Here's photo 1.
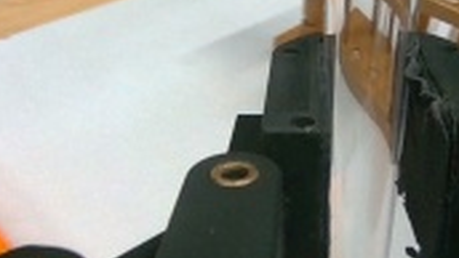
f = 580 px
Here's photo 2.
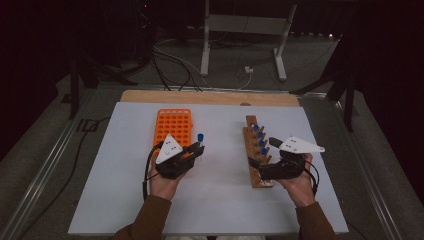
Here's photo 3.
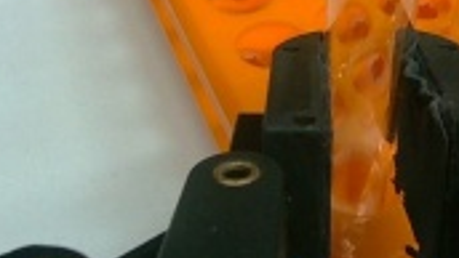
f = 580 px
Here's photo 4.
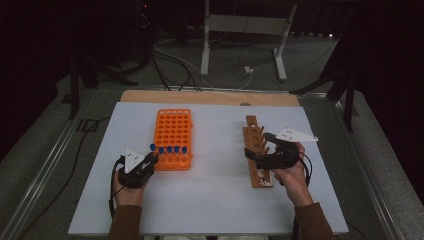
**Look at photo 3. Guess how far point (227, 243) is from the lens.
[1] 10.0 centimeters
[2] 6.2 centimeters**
2

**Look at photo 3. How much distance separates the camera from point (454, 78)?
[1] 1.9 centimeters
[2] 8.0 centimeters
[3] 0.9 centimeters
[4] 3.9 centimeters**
2

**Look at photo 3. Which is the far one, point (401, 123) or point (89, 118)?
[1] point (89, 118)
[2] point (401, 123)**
1

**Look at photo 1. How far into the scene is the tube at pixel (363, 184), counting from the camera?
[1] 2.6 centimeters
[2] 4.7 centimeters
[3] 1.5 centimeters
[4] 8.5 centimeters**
4

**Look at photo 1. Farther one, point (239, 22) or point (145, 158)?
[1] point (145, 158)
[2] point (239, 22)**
2

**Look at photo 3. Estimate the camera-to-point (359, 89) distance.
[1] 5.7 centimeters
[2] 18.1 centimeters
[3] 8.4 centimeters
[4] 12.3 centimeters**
3

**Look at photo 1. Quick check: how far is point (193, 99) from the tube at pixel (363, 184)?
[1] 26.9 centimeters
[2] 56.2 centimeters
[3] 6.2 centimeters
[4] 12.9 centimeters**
1

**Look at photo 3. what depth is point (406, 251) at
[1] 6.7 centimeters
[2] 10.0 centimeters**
2

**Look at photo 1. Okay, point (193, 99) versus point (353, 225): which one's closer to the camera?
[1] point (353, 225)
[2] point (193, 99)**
1

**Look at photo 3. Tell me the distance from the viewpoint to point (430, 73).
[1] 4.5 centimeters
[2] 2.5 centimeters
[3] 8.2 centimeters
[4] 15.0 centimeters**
3

